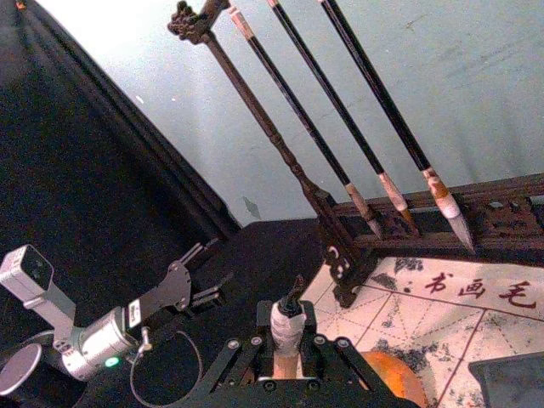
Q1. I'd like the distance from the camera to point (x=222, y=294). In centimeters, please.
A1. about 38.6 cm

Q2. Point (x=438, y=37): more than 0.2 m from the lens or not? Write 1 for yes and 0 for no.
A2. 1

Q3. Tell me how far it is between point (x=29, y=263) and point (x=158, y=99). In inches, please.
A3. about 22.5 in

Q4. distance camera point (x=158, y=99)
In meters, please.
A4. about 0.803 m

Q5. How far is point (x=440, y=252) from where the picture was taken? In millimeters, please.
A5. about 359 mm

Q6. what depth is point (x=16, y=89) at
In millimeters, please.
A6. about 818 mm

